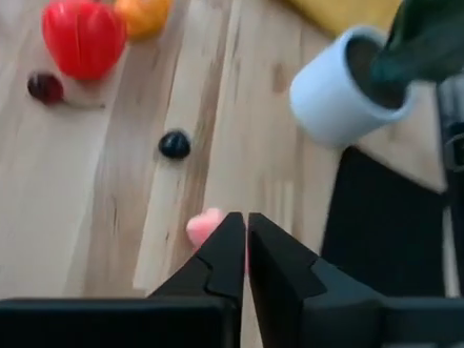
If the red pepper near (83, 26) must end up exactly halfway across the photo, which way does it travel, left or right?

Right.

If the robot finishes with the dark ball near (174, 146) and moves on to the red pepper near (83, 26), is its sideways motion in the image to the left or right?

Left.

